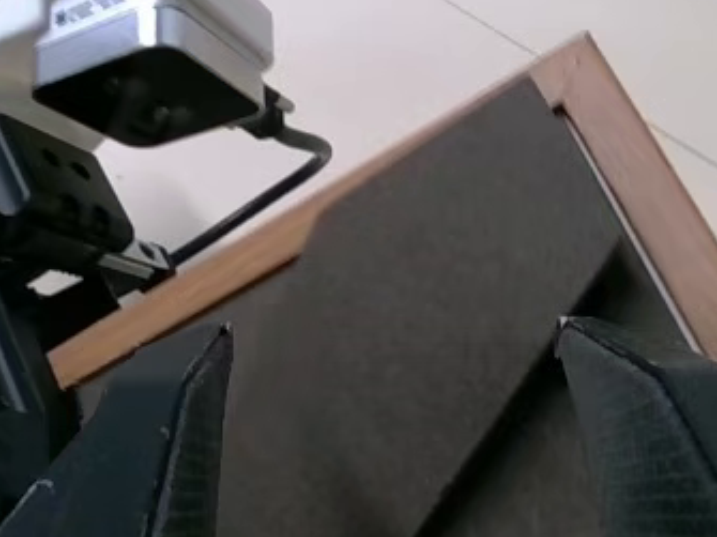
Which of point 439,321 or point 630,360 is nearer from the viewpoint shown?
point 630,360

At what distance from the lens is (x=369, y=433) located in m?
0.131

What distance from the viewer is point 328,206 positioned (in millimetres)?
150

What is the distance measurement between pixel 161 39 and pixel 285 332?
6.5cm

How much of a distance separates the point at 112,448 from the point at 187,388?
10 millimetres

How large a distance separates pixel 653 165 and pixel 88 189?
127 millimetres

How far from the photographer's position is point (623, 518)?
0.287 feet

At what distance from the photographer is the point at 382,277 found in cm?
14.0

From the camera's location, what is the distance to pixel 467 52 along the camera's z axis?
408 millimetres

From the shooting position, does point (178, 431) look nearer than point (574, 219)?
Yes

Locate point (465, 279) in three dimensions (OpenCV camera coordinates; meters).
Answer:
(0.017, 0.002, 0.134)

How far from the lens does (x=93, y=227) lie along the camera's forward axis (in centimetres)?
19.3

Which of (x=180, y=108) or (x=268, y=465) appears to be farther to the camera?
(x=180, y=108)

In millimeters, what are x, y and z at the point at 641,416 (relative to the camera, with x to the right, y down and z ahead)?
(27, 14, 82)

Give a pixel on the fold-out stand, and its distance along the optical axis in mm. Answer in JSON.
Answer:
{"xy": [420, 401], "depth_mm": 129}

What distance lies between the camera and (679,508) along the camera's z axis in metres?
0.074

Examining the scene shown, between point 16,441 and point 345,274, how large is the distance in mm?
69

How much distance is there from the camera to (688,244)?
0.445 feet
